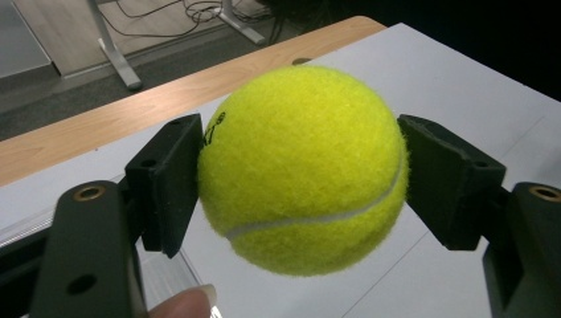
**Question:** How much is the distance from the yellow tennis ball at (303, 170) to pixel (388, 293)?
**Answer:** 22.5 centimeters

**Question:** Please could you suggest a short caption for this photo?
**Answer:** Tennis ball in a robotic gripper

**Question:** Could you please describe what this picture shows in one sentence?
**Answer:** A bright yellow tennis ball is held between the two black jaws of a gripper above a white surface with a wooden edge, with a fingertip visible near the bottom.

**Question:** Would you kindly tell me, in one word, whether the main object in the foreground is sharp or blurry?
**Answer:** Sharp

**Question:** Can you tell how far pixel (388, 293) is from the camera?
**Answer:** 25.0 centimeters

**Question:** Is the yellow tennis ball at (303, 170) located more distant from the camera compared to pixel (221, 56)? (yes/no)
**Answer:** no

